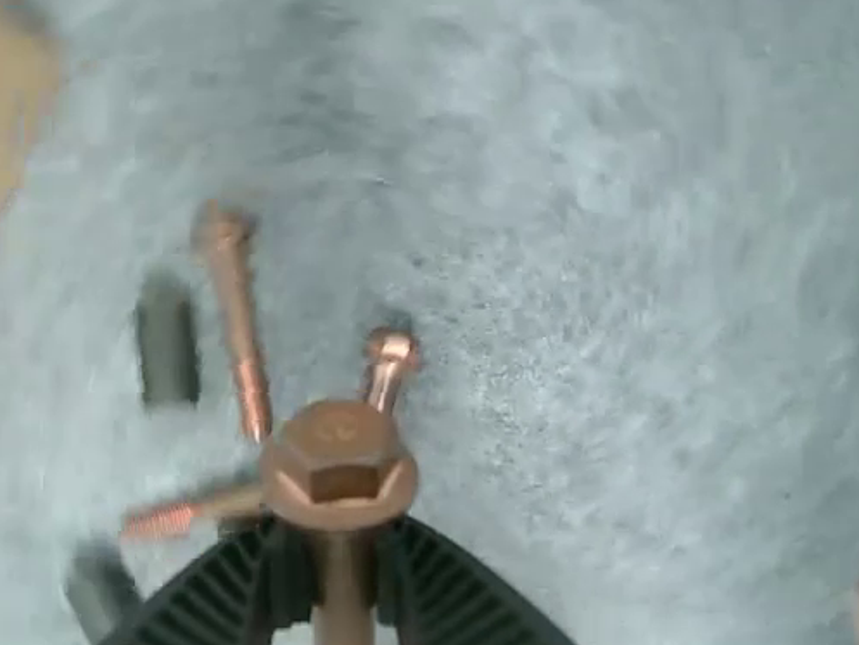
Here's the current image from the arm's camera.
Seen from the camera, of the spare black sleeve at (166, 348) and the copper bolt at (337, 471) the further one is the spare black sleeve.
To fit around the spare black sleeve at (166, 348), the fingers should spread 0.7 inches.
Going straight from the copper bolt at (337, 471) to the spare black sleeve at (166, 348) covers 6.2 inches.
